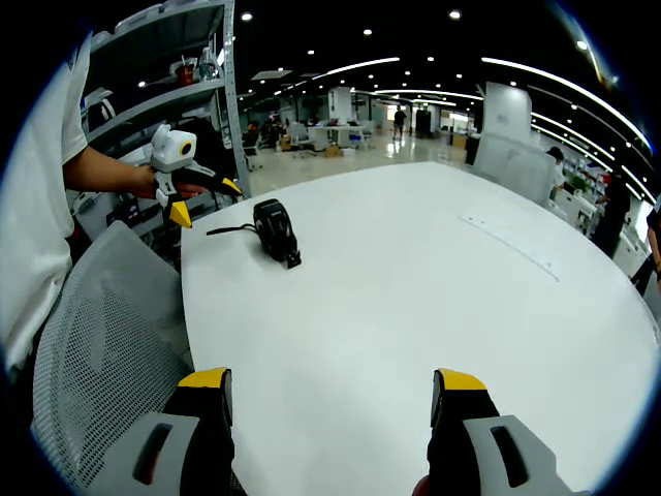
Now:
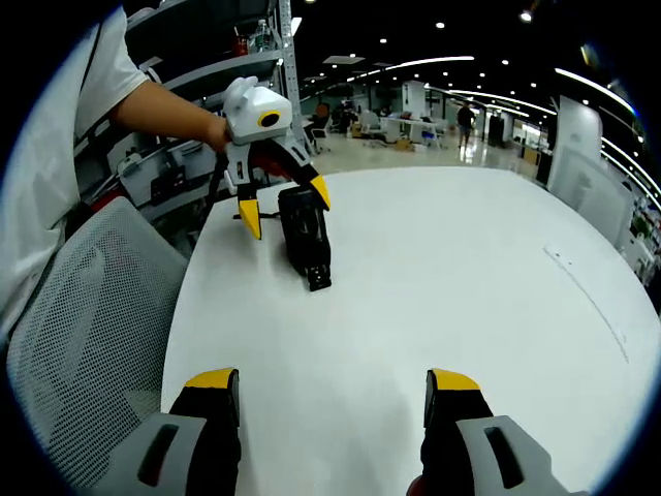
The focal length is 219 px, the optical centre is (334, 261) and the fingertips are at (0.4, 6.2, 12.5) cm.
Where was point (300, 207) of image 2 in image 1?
[273, 213]
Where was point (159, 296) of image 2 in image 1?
[163, 305]
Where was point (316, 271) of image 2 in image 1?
[289, 255]
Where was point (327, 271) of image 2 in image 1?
[297, 253]
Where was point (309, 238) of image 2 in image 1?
[282, 233]
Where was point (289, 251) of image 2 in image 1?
[268, 246]
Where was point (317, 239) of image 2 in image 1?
[287, 234]
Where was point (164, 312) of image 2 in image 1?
[170, 319]
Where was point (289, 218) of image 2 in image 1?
[269, 220]
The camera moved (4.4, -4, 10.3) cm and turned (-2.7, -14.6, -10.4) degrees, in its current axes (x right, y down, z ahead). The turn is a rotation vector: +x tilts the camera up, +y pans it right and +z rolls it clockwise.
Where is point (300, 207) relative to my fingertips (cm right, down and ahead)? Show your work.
Match in image 1: (273, 213)
Lens distortion: small
Corrected for the turn = (273, 213) rotated by (2.7, 14.6, 10.4) degrees = (340, 199)
Shift in x = 340 - 300 = 40 px
Pixels from centre = 340 - 334 = 6 px
Depth = (focal length · move right - pixels from centre · move ahead) / shift = (219 · 4.4 - 6 · 10.3) / 40 = (963.6 - 61.8) / 40 = 901.8 / 40 = 22.5 cm
Right of the camera ≈ -3.7 cm
Down from the camera ≈ -5.7 cm
From the fingertips = (right, down, depth) - fingertips = (-3.7, -5.7, 22.5) - (0.4, 6.2, 12.5) = (-4.1, -11.9, 10.0) cm
Would the fingertips close on that exact spot? no
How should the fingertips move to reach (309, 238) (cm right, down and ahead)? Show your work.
Match in image 1: (282, 233)
Lens distortion: small
Corrected for the turn = (282, 233) rotated by (2.7, 14.6, 10.4) degrees = (345, 219)
Shift in x = 345 - 309 = 36 px
Pixels from centre = 345 - 334 = 11 px
Depth = (focal length · move right - pixels from centre · move ahead) / shift = (219 · 4.4 - 11 · 10.3) / 36 = (963.6 - 113.3) / 36 = 850.3 / 36 = 23.6 cm
Right of the camera = (x - centre x) · depth / focal length = (309 - 334) · 23.6 / 219 = -2.7 cm
Down from the camera = (y - centre y) · depth / focal length = (238 - 261) · 23.6 / 219 = -2.5 cm
From the fingertips = (right, down, depth) - fingertips = (-2.7, -2.5, 23.6) - (0.4, 6.2, 12.5) = (-3.1, -8.7, 11.1) cm
Would the fingertips close on that exact spot? no
